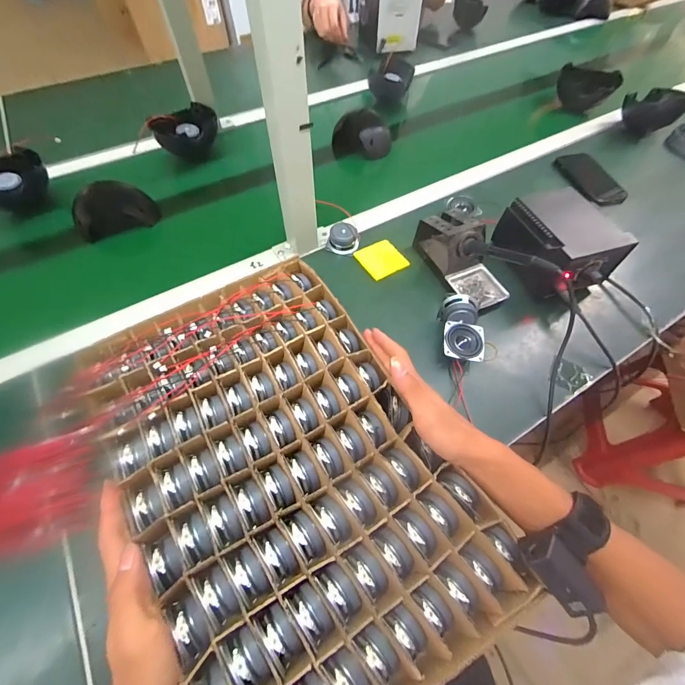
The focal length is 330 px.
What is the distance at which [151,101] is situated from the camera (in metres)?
0.903

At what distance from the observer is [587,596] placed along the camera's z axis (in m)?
0.274

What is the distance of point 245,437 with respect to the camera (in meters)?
0.349

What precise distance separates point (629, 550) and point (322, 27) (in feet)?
4.060

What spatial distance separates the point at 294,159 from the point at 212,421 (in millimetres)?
331

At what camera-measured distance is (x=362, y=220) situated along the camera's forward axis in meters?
0.614

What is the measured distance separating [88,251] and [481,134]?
94.1cm

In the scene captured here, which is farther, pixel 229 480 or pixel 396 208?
pixel 396 208

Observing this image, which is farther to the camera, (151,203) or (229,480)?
(151,203)

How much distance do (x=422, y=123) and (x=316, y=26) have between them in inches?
15.95

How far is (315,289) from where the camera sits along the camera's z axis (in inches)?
17.32

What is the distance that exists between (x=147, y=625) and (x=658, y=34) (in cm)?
227.8

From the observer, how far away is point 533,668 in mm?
844

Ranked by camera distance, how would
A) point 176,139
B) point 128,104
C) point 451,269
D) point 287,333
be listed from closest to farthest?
point 287,333
point 451,269
point 176,139
point 128,104

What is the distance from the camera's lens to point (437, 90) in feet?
4.518

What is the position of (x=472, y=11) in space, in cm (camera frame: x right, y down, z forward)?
(41.1, -104.4, 104.7)

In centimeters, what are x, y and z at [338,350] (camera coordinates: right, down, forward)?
(-0.5, 1.0, 40.3)

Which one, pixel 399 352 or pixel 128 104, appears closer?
pixel 399 352

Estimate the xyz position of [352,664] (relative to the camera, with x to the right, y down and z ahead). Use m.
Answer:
(0.008, 0.267, 0.276)

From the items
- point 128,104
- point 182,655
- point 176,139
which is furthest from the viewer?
point 128,104

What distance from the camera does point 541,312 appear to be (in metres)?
0.504

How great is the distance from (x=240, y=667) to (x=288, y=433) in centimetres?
18.7

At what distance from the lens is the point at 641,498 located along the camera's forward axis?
3.240ft
